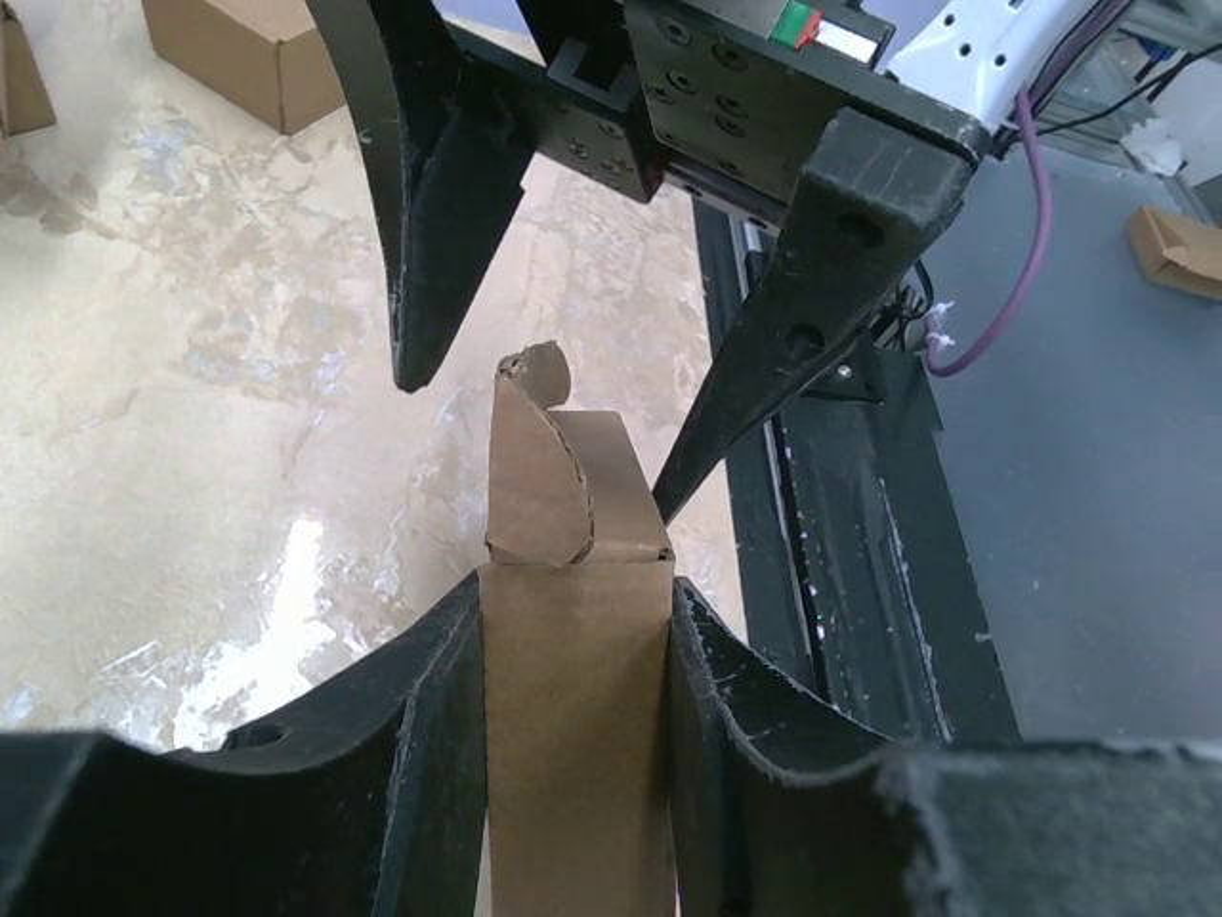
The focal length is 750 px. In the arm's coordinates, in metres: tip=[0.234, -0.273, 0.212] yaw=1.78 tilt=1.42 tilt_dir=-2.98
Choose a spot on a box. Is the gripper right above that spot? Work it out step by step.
Box: at (575, 583)
Going straight down, the gripper lands at: (582, 587)
Offset right in the image: about -0.008 m
Offset up in the image: about -0.012 m
Image right, in the arm's axes = (cos(yaw), sin(yaw)) = (cos(1.78), sin(1.78)) = (-0.208, 0.978)
Image up, in the arm's axes = (-sin(yaw), cos(yaw)) = (-0.978, -0.208)
Move = offset right * image right + offset up * image up = -0.008 * (-0.208, 0.978) + (-0.012) * (-0.978, -0.208) = (0.013, -0.005) m
Target = tip + move = (0.234, -0.273) + (0.013, -0.005) = (0.247, -0.278) m
Distance to move = sqrt(0.013^2 + (-0.005)^2) = 0.014 m
Lined up (within 0.02 m)? 0.014 < 0.02, so yes
